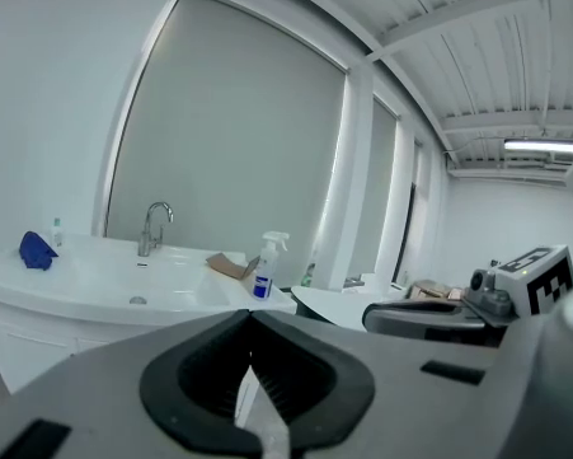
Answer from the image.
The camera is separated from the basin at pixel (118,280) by 49 cm.
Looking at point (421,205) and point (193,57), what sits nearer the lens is point (193,57).
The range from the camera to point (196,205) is 101 cm.
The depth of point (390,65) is 151 cm.
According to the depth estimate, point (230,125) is 105 cm from the camera.
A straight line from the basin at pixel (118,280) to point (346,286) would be 205 cm long.
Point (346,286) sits 208 cm from the camera.
